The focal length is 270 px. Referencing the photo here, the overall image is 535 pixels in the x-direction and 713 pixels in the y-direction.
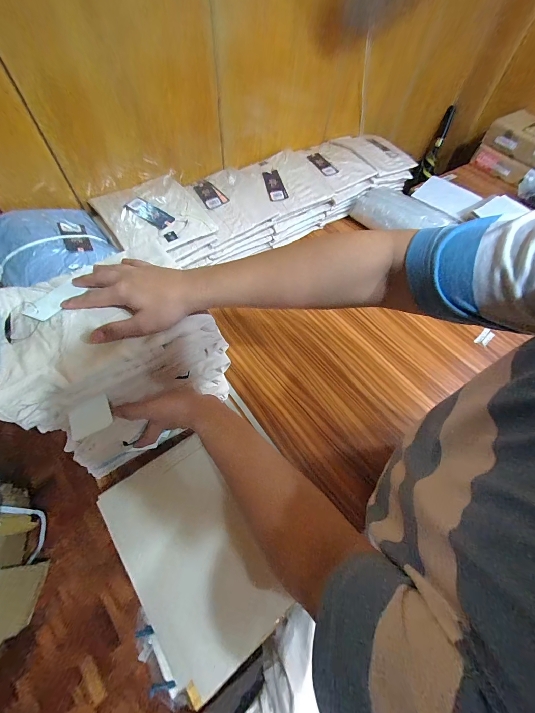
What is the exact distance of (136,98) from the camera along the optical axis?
24.23 inches

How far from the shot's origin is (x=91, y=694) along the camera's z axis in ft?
2.965

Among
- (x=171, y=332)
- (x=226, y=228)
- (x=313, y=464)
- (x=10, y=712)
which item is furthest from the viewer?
(x=10, y=712)

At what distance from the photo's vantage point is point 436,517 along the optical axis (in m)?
0.214

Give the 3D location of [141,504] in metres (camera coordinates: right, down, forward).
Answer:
(-0.193, 0.227, 0.414)

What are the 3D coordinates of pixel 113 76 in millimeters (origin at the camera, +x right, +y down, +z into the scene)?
(-323, -590, 567)

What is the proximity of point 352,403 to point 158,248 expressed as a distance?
48.5cm

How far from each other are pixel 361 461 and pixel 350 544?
27.9cm

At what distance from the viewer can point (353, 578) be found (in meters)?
0.238

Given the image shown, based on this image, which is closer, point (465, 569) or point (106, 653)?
point (465, 569)

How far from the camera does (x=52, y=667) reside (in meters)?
0.910

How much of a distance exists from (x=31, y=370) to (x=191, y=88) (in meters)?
0.743

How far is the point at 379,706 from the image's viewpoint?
0.170 meters

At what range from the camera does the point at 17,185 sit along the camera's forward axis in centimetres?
55.8

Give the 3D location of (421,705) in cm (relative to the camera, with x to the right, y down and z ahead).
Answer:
(8.7, 19.7, 15.2)

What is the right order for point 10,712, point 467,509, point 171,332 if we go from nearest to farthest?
point 467,509
point 171,332
point 10,712

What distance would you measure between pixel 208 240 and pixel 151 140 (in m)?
0.310

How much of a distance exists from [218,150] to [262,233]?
0.957 ft

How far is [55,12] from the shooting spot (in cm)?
45.4

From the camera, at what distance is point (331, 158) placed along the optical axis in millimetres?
848

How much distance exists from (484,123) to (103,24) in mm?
1518

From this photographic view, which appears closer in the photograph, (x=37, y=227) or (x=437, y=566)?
(x=437, y=566)

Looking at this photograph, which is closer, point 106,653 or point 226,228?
point 226,228
